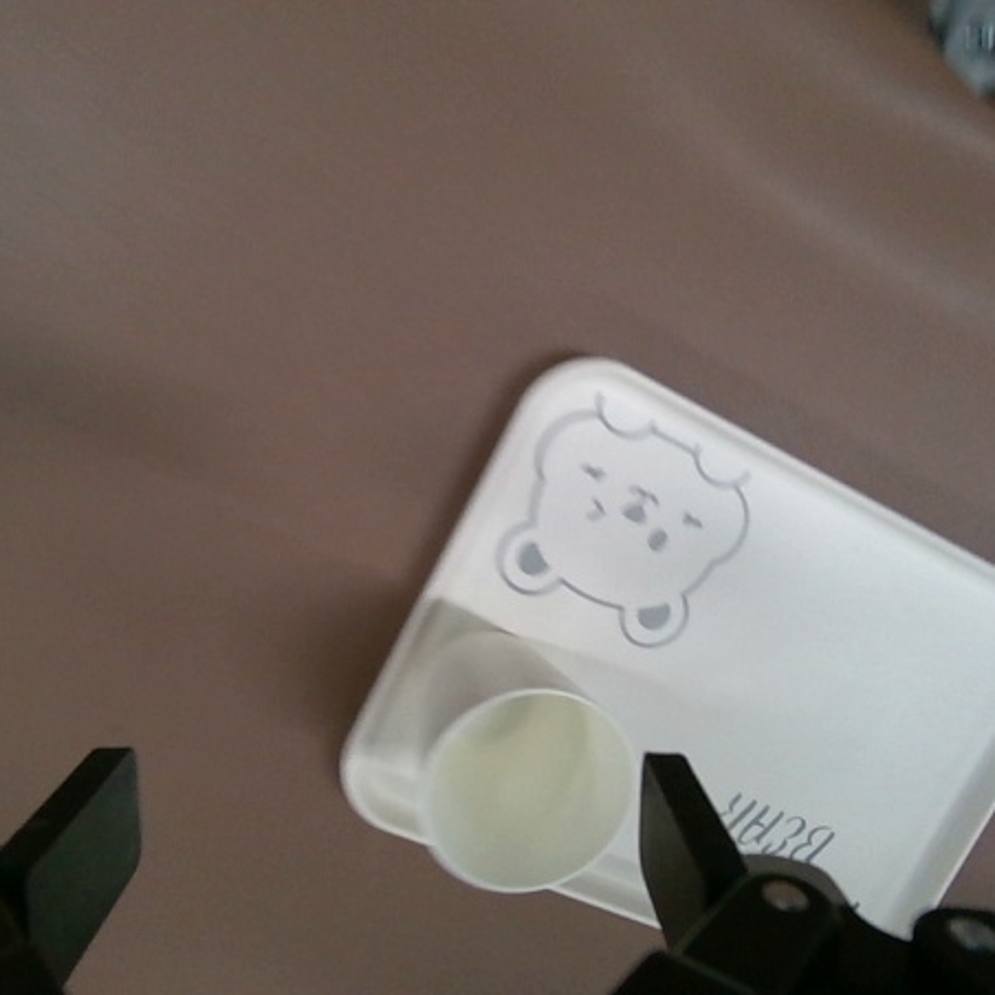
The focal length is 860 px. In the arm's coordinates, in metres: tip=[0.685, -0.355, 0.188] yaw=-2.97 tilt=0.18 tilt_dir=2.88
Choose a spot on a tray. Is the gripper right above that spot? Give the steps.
Tray: pixel (855, 676)
Spot straight below the gripper: (342, 555)
Error right in the image ≈ 0.233 m
Error up in the image ≈ -0.072 m
Image right, in the arm's axes = (cos(yaw), sin(yaw)) = (cos(-2.97), sin(-2.97)) = (-0.985, -0.171)
Image up, in the arm's axes = (-sin(yaw), cos(yaw)) = (0.171, -0.985)
Move = error right · image right + error up · image up = 0.233 · (-0.985, -0.171) + (-0.072) · (0.171, -0.985) = (-0.242, 0.031) m
New position = tip + move = (0.685, -0.355) + (-0.242, 0.031) = (0.443, -0.324) m
Distance to move = √((-0.242)² + 0.031²) = 0.244 m
Lined up (within 0.02 m)? 0.244 ≥ 0.02, so no
